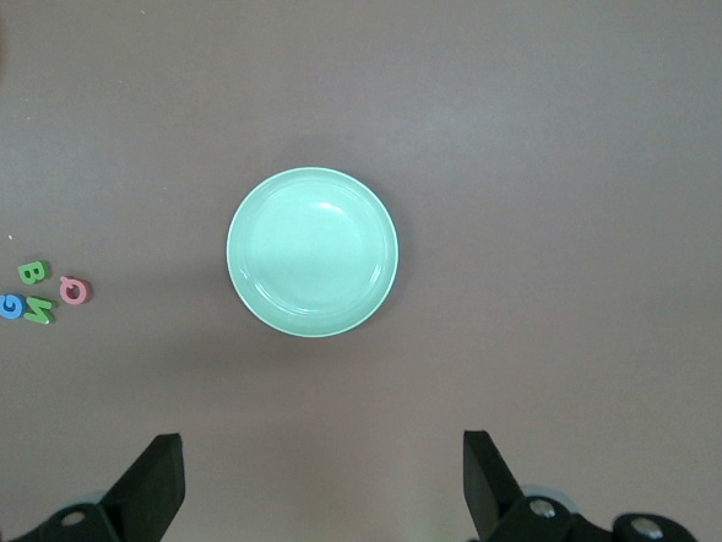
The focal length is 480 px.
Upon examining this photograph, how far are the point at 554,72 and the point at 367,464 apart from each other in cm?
53.2

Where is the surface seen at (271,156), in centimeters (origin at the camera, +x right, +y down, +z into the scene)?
(-10.5, -13.5, 55.6)

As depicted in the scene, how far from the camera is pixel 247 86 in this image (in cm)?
54.2

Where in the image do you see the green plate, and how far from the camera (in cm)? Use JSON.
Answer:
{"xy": [313, 253], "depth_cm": 57.1}

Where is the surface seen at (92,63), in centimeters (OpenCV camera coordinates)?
(-31.1, -24.1, 53.8)

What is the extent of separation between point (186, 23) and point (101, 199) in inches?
8.99

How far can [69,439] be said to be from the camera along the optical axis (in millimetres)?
621

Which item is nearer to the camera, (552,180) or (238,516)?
(552,180)

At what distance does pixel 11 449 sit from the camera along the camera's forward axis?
24.53 inches

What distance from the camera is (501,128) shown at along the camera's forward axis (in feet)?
1.804

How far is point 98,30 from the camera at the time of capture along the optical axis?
533 millimetres

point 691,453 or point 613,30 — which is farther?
point 691,453

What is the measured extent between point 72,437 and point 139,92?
1.484ft

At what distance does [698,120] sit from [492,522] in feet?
1.986

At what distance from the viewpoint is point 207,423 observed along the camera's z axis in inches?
24.22

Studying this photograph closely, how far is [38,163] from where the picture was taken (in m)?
0.556

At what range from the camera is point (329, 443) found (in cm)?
61.9
